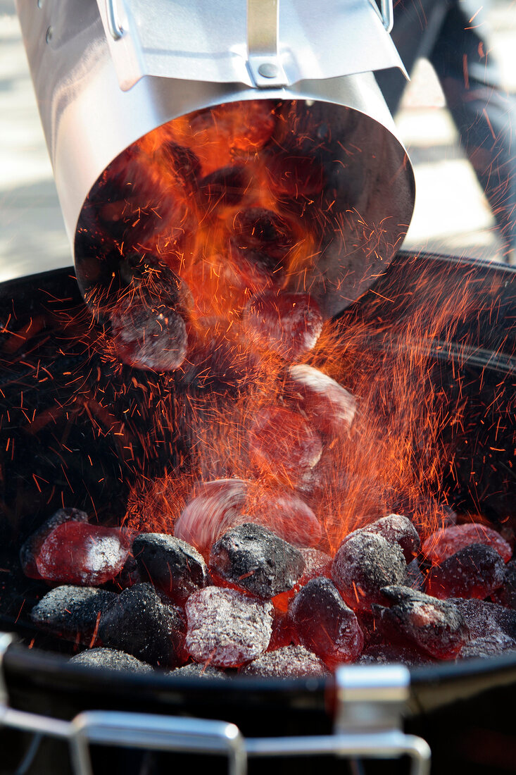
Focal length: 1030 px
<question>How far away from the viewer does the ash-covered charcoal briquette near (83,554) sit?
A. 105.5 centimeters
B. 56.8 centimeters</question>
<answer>B</answer>
